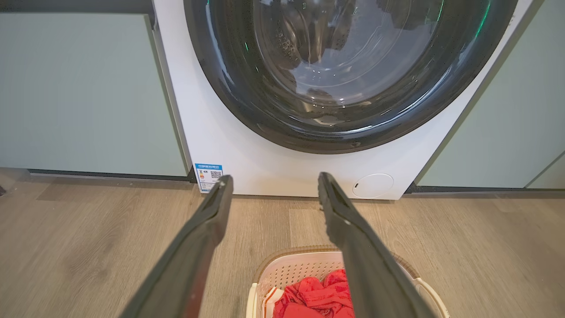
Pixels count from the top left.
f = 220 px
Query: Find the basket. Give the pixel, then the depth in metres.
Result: <291, 269>, 0.415 m
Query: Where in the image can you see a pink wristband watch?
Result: No pink wristband watch in this image.
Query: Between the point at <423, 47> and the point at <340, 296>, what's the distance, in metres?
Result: 0.473 m.
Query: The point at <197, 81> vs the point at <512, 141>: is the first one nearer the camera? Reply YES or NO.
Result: YES.
